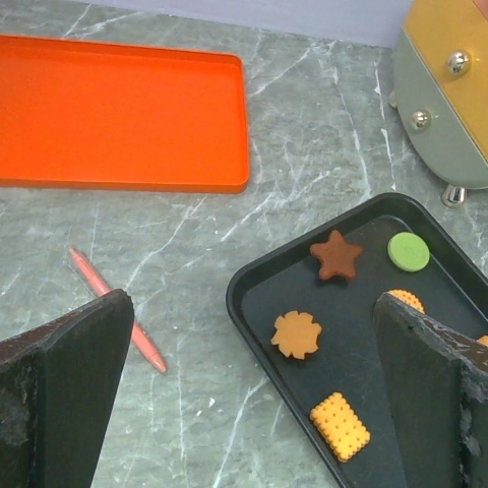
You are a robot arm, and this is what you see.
- gap fingertips the star at <334, 253> (metres): 0.288
- the green round lateral offset from jaws (metres; positive means right): 0.147
- the orange cookie at <296, 338> offset left or right of the fingertips (metres; count right as positive): 0.029
- the baking tray at <65, 114> lateral position vs fingertips (metres; count right as positive): -0.221
- remaining stroke from the jaw tips to the orange cookie at <296, 338> (metres): 0.102
